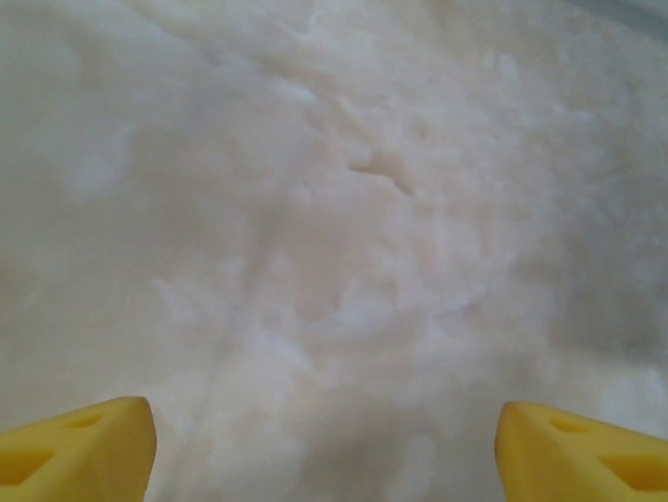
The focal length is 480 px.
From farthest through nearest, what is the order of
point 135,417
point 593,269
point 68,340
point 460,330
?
point 593,269
point 460,330
point 68,340
point 135,417

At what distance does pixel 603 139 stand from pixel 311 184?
0.622 feet

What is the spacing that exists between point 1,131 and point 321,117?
0.318 ft

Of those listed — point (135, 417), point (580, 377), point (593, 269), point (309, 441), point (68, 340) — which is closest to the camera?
point (135, 417)

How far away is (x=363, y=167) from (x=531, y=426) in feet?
0.375

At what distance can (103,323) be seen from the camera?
0.123m

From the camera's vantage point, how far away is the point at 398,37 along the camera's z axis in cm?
19.9

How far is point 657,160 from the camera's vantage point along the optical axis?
292 millimetres

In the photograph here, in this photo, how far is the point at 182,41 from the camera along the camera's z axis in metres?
0.149

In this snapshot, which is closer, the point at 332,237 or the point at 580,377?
the point at 332,237

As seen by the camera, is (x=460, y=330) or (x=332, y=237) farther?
(x=460, y=330)

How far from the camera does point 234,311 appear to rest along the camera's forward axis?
14.1 cm

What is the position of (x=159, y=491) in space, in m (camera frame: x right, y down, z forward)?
(-0.045, 0.062, 0.122)

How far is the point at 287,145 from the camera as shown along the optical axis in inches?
6.36

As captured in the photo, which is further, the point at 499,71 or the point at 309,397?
the point at 499,71

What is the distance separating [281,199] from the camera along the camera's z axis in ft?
0.512

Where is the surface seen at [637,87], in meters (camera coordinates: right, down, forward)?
(0.187, -0.100, 0.298)

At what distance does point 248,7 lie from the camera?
164 mm

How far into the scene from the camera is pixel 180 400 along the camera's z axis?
0.129 meters

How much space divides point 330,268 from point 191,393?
0.058 m

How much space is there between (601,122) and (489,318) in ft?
0.491

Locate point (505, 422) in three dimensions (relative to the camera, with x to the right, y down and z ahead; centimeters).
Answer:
(3.2, 3.2, 9.1)

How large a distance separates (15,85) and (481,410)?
18.2cm
